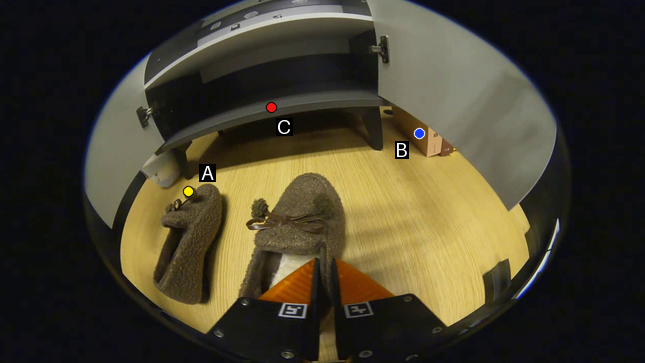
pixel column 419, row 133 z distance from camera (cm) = 29.8
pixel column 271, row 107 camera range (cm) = 22.7
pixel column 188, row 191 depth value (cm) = 17.5
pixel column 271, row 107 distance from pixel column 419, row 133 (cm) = 30.3
